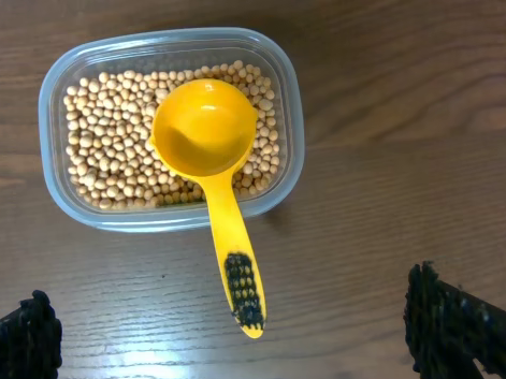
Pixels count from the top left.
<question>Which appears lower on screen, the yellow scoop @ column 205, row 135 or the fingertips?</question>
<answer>the fingertips</answer>
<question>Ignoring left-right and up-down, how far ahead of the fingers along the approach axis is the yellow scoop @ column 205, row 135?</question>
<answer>14.8 cm</answer>
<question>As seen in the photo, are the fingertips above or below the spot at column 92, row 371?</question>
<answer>above</answer>
